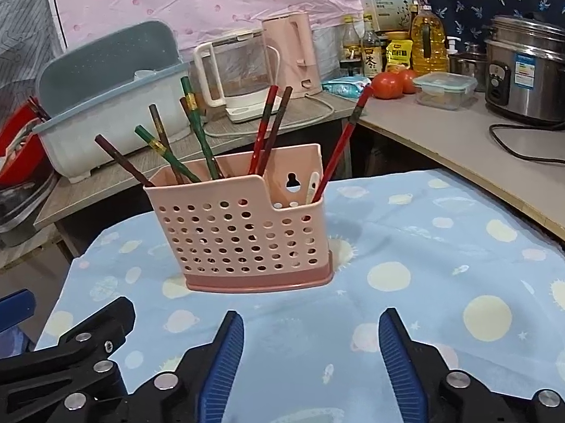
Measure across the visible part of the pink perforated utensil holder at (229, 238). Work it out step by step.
True size ≈ 15.9 cm
Opposite edges: (231, 154), (247, 291)
Size in pixels = √((247 - 231)² + (291 - 154)²) = 138 px
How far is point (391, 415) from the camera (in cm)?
23.3
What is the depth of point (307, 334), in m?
0.315
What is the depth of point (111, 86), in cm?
70.9
